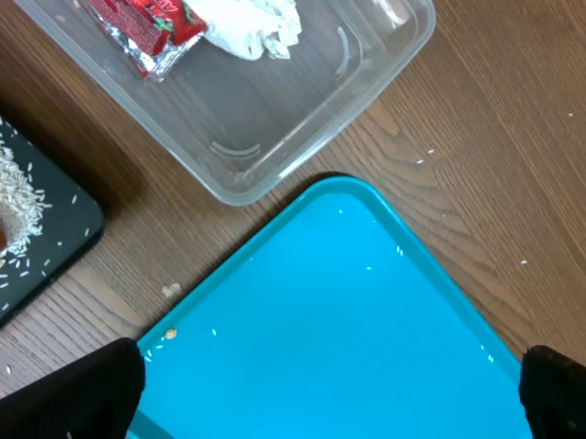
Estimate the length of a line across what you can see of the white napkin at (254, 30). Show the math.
True span ≈ 6.5 cm
Endpoints: (209, 30), (300, 30)
Span in the image = 300 - 209 = 91 px
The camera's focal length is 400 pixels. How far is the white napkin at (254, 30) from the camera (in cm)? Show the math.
Distance = focal length * true span / span in the image = 400 * 6.5 / 91 = 28.6 cm
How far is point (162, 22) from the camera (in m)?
0.26
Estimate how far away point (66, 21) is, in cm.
28.5
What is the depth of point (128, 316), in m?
0.33
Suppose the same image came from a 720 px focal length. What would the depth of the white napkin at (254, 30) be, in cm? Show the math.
Distance = focal length * true span / span in the image = 720 * 6.5 / 91 = 51.4 cm
